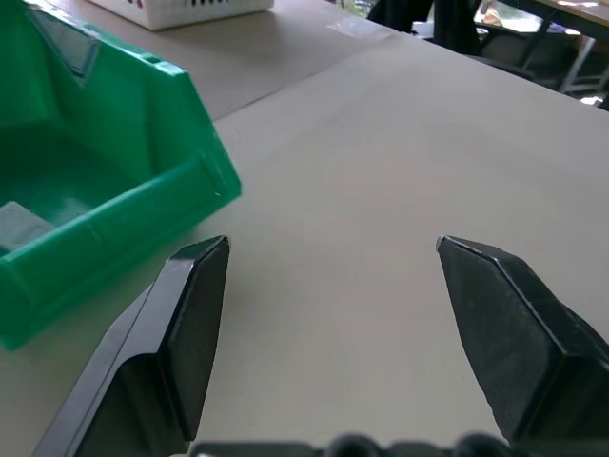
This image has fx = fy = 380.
(1) Which of the surface at column 35, row 296 or the surface at column 519, row 424 is the shorter distance from the camera?
Solution: the surface at column 519, row 424
(2) 260mm: is the surface at column 143, row 80 farther than that from the camera? (Y/N)
Solution: N
(3) What depth does the camera see the surface at column 200, row 279 at, in millimeters?
Solution: roughly 77mm
(4) Quick check: how far is the surface at column 200, row 279 from the surface at column 35, row 296, in millimeters?
Solution: roughly 98mm
(5) From where the camera stands, is the surface at column 134, row 252 or the surface at column 257, row 96 closer?
Solution: the surface at column 134, row 252
(6) Quick check: how far is the surface at column 257, row 96 from the surface at column 134, row 252, in millimeters?
Solution: roughly 226mm
